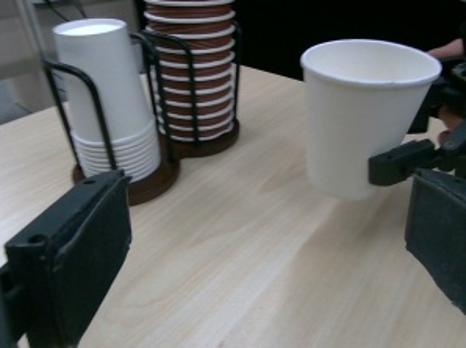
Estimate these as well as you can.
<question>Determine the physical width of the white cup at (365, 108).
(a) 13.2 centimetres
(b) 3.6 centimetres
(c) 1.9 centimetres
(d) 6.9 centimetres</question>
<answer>(d) 6.9 centimetres</answer>
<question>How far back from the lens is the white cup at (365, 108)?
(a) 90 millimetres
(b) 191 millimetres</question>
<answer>(b) 191 millimetres</answer>
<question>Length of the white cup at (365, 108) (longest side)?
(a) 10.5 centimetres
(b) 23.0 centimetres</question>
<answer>(a) 10.5 centimetres</answer>
